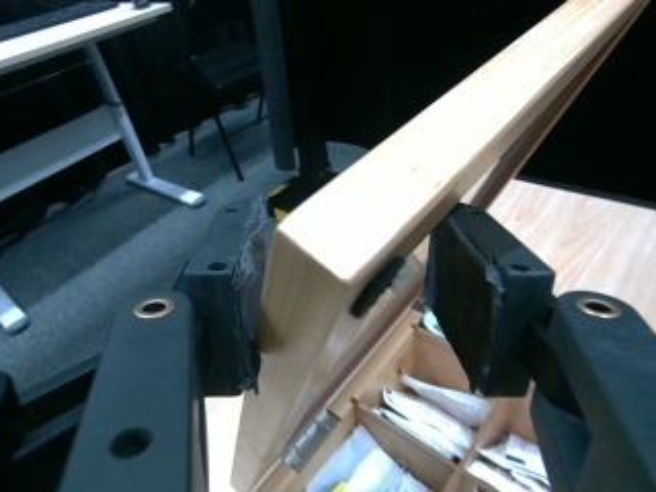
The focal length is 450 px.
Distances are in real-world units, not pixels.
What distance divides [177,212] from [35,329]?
671 millimetres

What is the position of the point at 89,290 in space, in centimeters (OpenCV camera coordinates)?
(-82.8, 15.3, 151.7)

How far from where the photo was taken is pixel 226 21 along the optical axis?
1902 mm

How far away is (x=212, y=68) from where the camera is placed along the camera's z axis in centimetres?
179.6

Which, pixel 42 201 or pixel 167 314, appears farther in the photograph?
pixel 42 201

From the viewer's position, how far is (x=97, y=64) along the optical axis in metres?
1.69

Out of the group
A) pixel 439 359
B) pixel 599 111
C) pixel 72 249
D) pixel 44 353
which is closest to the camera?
pixel 439 359

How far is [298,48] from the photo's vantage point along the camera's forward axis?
1322 mm

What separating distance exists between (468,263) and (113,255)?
1.78m

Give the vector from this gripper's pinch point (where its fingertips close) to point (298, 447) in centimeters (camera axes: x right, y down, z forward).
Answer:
(-2.4, 11.2, 13.9)

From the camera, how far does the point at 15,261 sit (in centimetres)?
170.4

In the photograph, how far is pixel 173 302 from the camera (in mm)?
74

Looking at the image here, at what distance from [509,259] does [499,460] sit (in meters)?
0.21

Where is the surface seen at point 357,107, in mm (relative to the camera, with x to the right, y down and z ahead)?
(95, -444, 1430)

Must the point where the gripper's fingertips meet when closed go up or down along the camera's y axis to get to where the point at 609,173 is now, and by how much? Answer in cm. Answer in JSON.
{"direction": "up", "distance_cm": 10.9}

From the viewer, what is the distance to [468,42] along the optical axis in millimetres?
1049

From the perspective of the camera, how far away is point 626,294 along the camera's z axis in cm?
39.9

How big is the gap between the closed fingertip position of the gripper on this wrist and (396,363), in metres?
0.21

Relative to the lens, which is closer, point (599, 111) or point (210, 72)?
point (599, 111)

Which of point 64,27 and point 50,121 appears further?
point 50,121

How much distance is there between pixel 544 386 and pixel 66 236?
2.05m

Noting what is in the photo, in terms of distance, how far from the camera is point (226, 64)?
72.00 inches

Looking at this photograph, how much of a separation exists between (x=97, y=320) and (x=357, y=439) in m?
1.37

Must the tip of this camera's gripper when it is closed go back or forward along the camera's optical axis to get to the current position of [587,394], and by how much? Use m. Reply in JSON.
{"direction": "back", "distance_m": 0.052}

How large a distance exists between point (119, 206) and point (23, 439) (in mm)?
2077

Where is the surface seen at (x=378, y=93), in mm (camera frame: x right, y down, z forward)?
(150, -459, 1342)

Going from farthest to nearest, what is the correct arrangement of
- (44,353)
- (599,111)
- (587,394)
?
(44,353), (599,111), (587,394)
